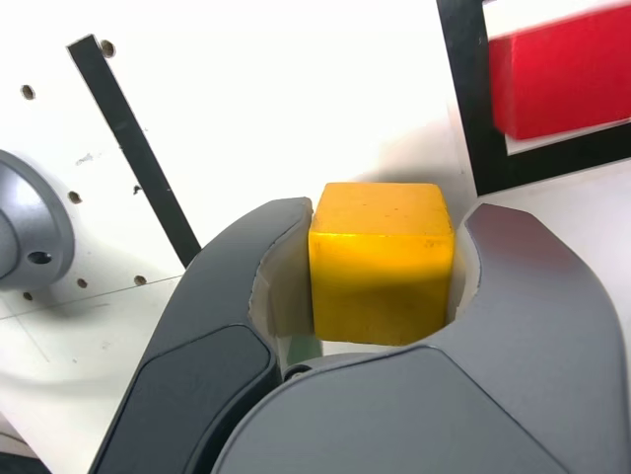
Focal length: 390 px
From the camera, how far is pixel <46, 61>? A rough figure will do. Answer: Approx. 9in
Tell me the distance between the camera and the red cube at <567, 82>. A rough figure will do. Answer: Approx. 6in
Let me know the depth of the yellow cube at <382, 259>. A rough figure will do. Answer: Approx. 4in
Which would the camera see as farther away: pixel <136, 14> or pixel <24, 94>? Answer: Pixel <24, 94>
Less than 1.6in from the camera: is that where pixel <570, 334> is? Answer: No
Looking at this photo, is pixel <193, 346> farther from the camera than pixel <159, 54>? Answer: No
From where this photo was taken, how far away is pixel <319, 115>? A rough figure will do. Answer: Approx. 8in
